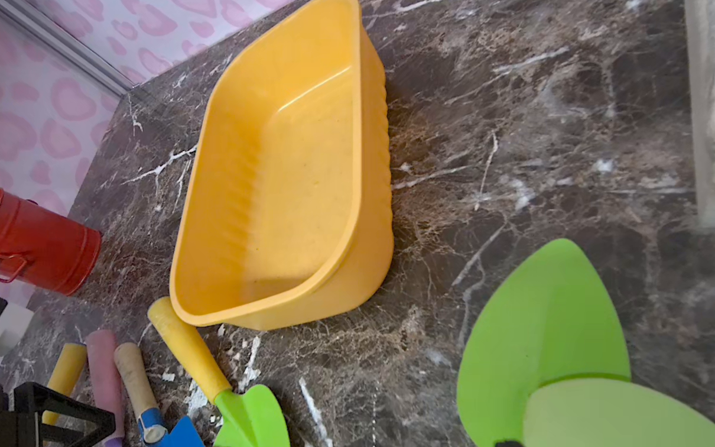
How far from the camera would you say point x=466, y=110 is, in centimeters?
28.5 centimeters.
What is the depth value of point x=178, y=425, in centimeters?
29.9 centimeters.
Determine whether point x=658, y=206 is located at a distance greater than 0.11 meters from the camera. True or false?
True.
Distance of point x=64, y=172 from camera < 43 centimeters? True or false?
False.
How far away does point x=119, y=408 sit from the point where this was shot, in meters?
0.349 meters.
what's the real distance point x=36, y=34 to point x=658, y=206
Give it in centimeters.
87.2 centimeters.
